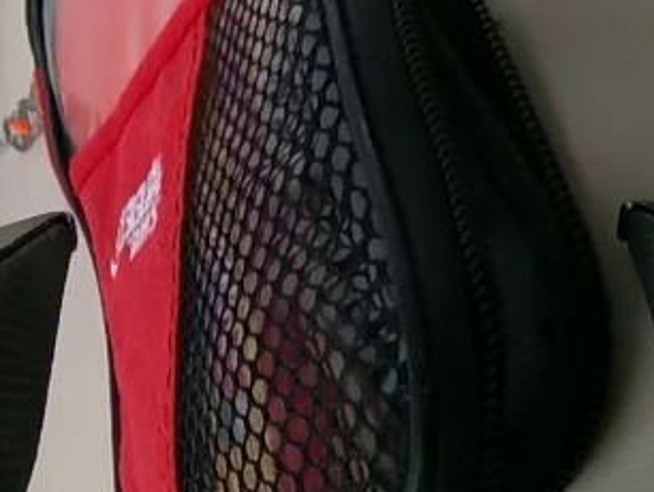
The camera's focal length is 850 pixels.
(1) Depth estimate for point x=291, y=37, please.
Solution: 10.5 cm.
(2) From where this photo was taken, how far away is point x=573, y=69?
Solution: 12.0 cm.
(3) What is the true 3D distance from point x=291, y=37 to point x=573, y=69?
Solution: 4.2 cm.
